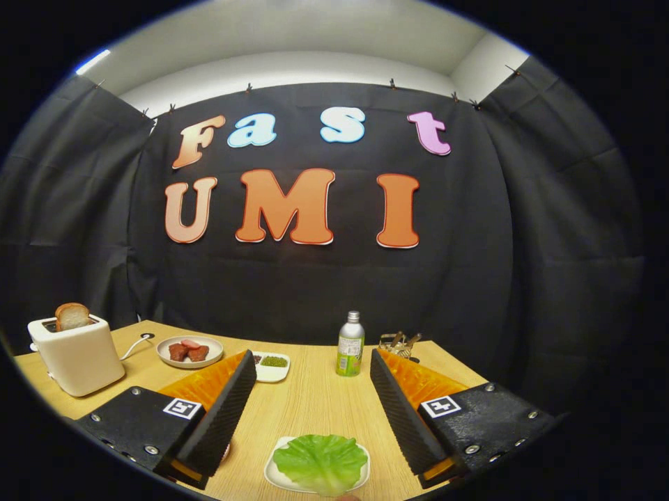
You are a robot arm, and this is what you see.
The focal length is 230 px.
Q1. Check whether the distance from the camera to the green-labelled bottle seen at (x=350, y=346) is below 90cm. Yes or no?
A1. yes

Q2. What's the camera depth reading for the round plate seen at (x=169, y=360) (cm)?
A2. about 38.7cm

Q3. Is the point at (x=375, y=136) in excess of 200cm from the lens? Yes or no?
A3. no

Q4. distance the green-labelled bottle seen at (x=350, y=346) and the round plate seen at (x=169, y=360)
I need it in cm.
A4. about 44.9cm

